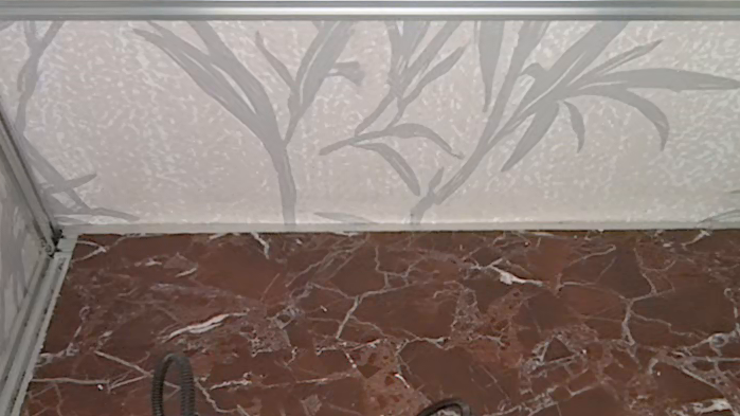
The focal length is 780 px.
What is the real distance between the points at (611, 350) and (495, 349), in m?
0.162
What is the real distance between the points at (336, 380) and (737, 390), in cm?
54.4
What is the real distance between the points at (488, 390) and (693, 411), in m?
0.272
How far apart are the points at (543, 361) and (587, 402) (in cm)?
8.3
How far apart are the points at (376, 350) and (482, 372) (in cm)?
15.1
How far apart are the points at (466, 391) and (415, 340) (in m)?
0.105
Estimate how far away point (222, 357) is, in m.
1.089
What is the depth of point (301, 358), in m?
1.089
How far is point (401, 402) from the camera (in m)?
1.041
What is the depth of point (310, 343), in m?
1.104
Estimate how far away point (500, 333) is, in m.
1.117
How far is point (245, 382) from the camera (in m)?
1.060
